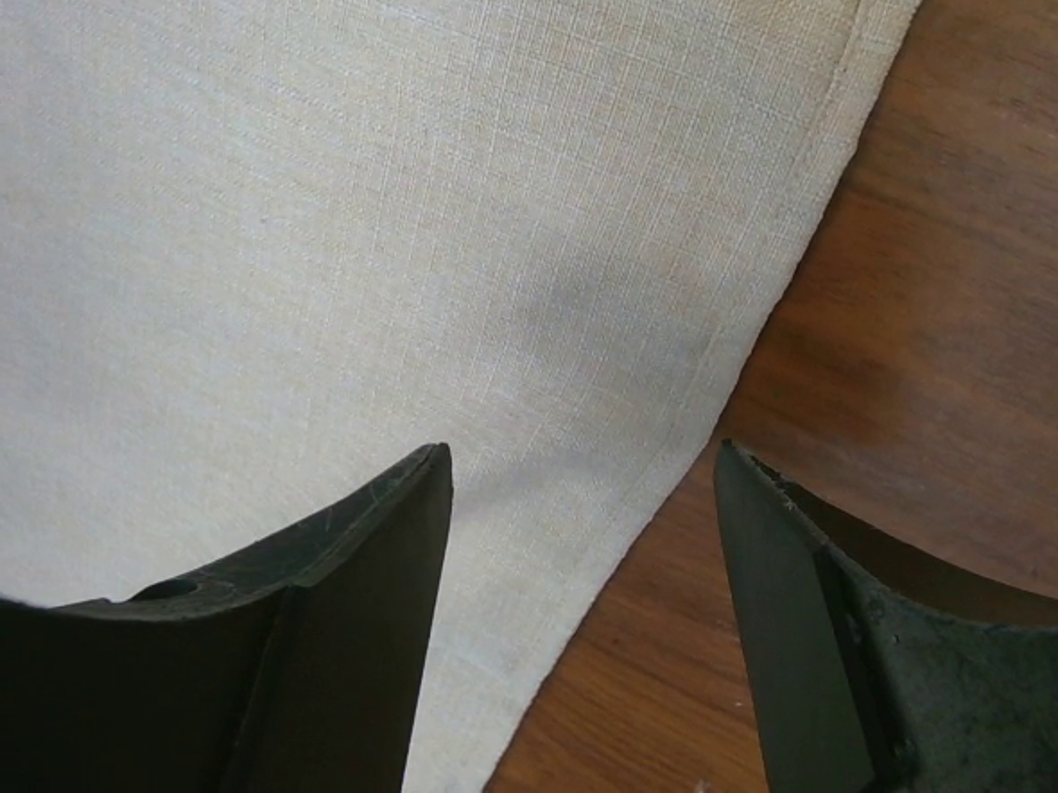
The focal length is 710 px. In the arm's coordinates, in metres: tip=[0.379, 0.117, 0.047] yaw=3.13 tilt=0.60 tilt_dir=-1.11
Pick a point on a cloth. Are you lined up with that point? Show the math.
Cloth: pixel (355, 196)
Where the gripper would land if lowered vertically: (624, 398)
Offset right in the picture ≈ -0.073 m
Offset up in the picture ≈ 0.048 m
Picture right, in the arm's axes = (cos(yaw), sin(yaw)) = (cos(3.13), sin(3.13)) = (-1.000, 0.012)
Picture up, in the arm's axes = (-sin(yaw), cos(yaw)) = (-0.012, -1.000)
Move = offset right × picture right + offset up × picture up = -0.073 × (-1.000, 0.012) + 0.048 × (-0.012, -1.000) = (0.072, -0.049) m
Target = tip + move = (0.379, 0.117) + (0.072, -0.049) = (0.451, 0.068) m
Length of the move = √(0.072² + (-0.049)²) = 0.087 m
Lined up (within 0.02 m)? 0.087 ≥ 0.02, so no
